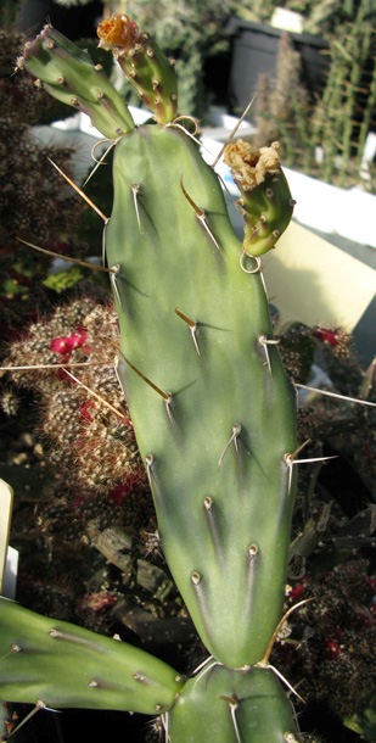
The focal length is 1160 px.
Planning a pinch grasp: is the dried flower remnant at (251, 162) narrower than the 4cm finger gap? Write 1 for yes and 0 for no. 1
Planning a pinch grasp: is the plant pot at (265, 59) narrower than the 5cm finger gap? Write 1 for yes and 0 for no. 0
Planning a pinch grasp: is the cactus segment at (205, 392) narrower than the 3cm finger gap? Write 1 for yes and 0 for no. 0
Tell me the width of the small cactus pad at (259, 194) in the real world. roughly 1.4cm
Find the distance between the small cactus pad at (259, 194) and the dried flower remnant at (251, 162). roughly 0.9cm
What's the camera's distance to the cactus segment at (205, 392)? roughly 35.1cm
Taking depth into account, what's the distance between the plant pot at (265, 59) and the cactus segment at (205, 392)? roughly 111.3cm
